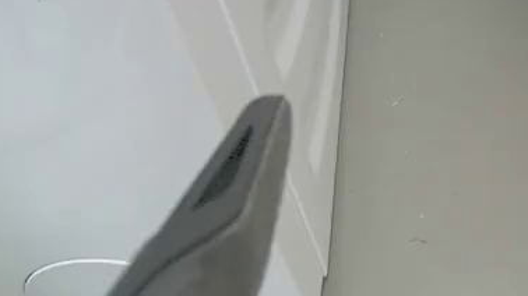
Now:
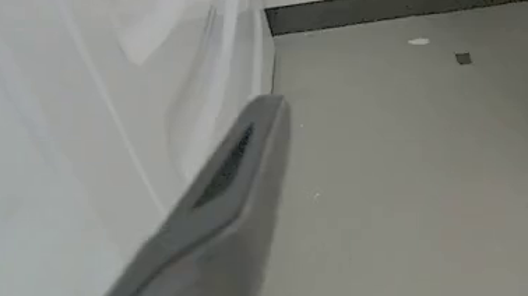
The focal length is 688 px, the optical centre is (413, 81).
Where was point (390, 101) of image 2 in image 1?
[469, 15]
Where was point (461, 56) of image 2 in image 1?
out of view
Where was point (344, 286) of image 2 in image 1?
[421, 193]
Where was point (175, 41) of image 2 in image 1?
out of view
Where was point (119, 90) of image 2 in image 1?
out of view
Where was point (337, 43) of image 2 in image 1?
out of view
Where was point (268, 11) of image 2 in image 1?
out of view
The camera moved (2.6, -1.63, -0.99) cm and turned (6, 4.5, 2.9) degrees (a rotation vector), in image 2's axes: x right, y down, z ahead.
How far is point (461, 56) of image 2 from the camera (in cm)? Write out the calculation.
Same point in image 1: out of view, so can't triangulate
Depth ≈ 80.2 cm
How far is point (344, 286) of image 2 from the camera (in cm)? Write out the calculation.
Same point in image 1: (421, 193)
Lens distortion: small
With the camera's turn undone = (421, 193) rotated by (-6, -4.5, -2.9) degrees = (374, 270)
Parallax in x = 374 - 344 = 30 px
Pixels from centre = 374 - 413 = -39 px
Depth = (focal length * move right - pixels from centre * move ahead) / parallax = (688 * 2.6 - (-39) * (-0.99)) / 30 = (1788.8 - 38.61) / 30 = 1750.19 / 30 = 58.3 cm
